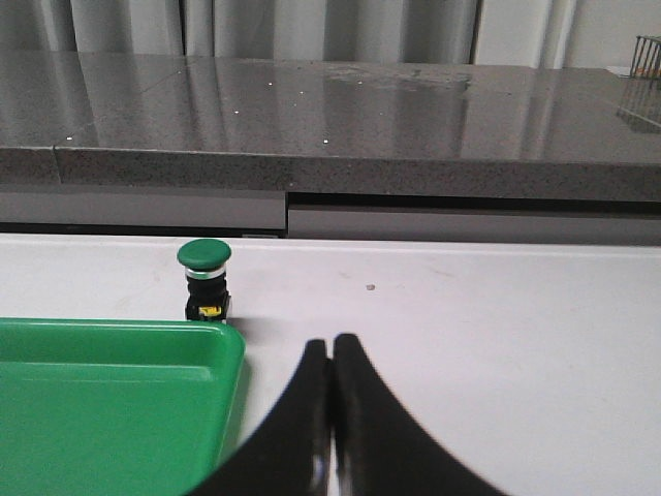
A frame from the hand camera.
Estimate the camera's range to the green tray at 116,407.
13.3 inches.
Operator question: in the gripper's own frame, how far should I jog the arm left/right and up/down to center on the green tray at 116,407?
Left by 5.7 inches and down by 6.1 inches.
